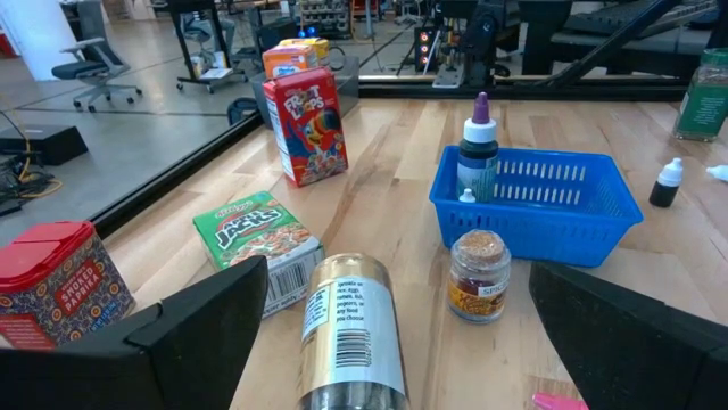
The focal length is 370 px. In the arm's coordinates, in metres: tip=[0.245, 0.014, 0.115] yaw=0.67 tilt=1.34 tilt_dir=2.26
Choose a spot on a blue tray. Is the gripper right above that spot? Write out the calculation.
Blue tray: at (535, 198)
Going straight down, the gripper lands: below the image
Offset right in the image ≈ 0.171 m
Offset up in the image ≈ 0.283 m
Image right, in the arm's axes = (cos(yaw), sin(yaw)) = (cos(0.67), sin(0.67)) = (0.784, 0.621)
Image up, in the arm's axes = (-sin(yaw), cos(yaw)) = (-0.621, 0.784)
Move = offset right × image right + offset up × image up = 0.171 × (0.784, 0.621) + 0.283 × (-0.621, 0.784) = (-0.042, 0.328) m
New position = tip + move = (0.245, 0.014) + (-0.042, 0.328) = (0.203, 0.342) m
Length of the move = √((-0.042)² + 0.328²) = 0.331 m
Lined up (within 0.02 m)? 0.331 ≥ 0.02, so no
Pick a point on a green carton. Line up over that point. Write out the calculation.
Green carton: at (256, 232)
Going straight down, the gripper lands: below the image
Offset right in the image ≈ -0.128 m
Offset up in the image ≈ 0.197 m
Image right, in the arm's axes = (cos(yaw), sin(yaw)) = (cos(0.67), sin(0.67)) = (0.784, 0.621)
Image up, in the arm's axes = (-sin(yaw), cos(yaw)) = (-0.621, 0.784)
Move = offset right × image right + offset up × image up = -0.128 × (0.784, 0.621) + 0.197 × (-0.621, 0.784) = (-0.223, 0.075) m
New position = tip + move = (0.245, 0.014) + (-0.223, 0.075) = (0.022, 0.089) m
Length of the move = √((-0.223)² + 0.075²) = 0.235 m
Lined up before moving (within 0.02 m)? 0.235 ≥ 0.02, so no
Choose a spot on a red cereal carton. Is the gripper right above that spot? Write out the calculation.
Red cereal carton: at (305, 123)
Going straight down, the gripper lands: below the image
Offset right in the image ≈ -0.101 m
Offset up in the image ≈ 0.380 m
Image right, in the arm's axes = (cos(yaw), sin(yaw)) = (cos(0.67), sin(0.67)) = (0.784, 0.621)
Image up, in the arm's axes = (-sin(yaw), cos(yaw)) = (-0.621, 0.784)
Move = offset right × image right + offset up × image up = -0.101 × (0.784, 0.621) + 0.380 × (-0.621, 0.784) = (-0.315, 0.235) m
New position = tip + move = (0.245, 0.014) + (-0.315, 0.235) = (-0.070, 0.249) m
Length of the move = √((-0.315)² + 0.235²) = 0.393 m
Lined up (within 0.02 m)? 0.393 ≥ 0.02, so no
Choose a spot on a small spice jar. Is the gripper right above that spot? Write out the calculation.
Small spice jar: at (480, 277)
Going straight down, the gripper lands: below the image
Offset right in the image ≈ 0.064 m
Offset up in the image ≈ 0.123 m
Image right, in the arm's axes = (cos(yaw), sin(yaw)) = (cos(0.67), sin(0.67)) = (0.784, 0.621)
Image up, in the arm's axes = (-sin(yaw), cos(yaw)) = (-0.621, 0.784)
Move = offset right × image right + offset up × image up = 0.064 × (0.784, 0.621) + 0.123 × (-0.621, 0.784) = (-0.026, 0.136) m
New position = tip + move = (0.245, 0.014) + (-0.026, 0.136) = (0.219, 0.150) m
Length of the move = √((-0.026)² + 0.136²) = 0.138 m
Lined up (within 0.02 m)? 0.138 ≥ 0.02, so no
